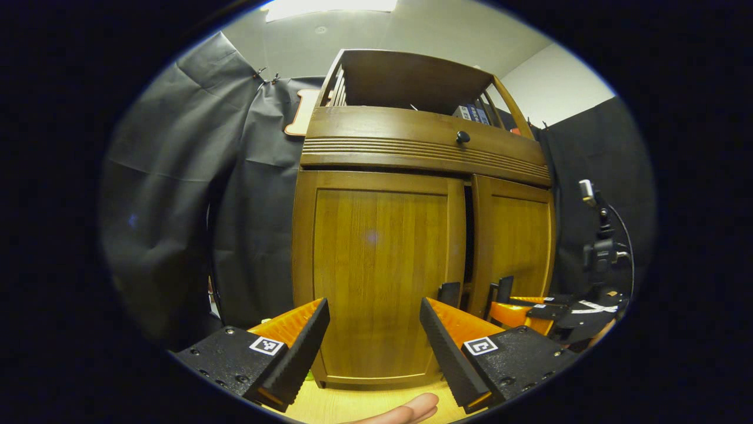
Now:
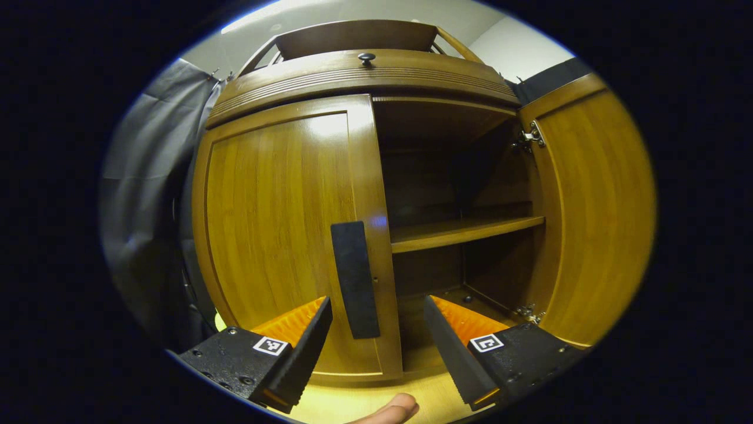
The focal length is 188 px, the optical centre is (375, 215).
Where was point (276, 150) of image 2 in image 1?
[393, 219]
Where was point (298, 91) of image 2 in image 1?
[405, 161]
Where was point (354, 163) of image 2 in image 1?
[451, 242]
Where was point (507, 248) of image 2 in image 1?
hidden
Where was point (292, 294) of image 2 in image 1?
[389, 324]
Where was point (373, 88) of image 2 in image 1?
[464, 173]
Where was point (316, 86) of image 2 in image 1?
[421, 161]
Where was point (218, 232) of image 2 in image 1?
[327, 278]
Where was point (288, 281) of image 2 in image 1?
[389, 315]
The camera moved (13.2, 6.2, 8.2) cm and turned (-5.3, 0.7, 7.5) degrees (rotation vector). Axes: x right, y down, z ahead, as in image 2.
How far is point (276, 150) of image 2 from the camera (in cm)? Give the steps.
Same point in image 1: (393, 219)
Lens distortion: too large to triangulate
Depth by eye ≈ 17.8 cm
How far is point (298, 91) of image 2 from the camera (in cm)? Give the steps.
Same point in image 1: (405, 161)
Lens distortion: too large to triangulate
Depth by eye ≈ 17.6 cm
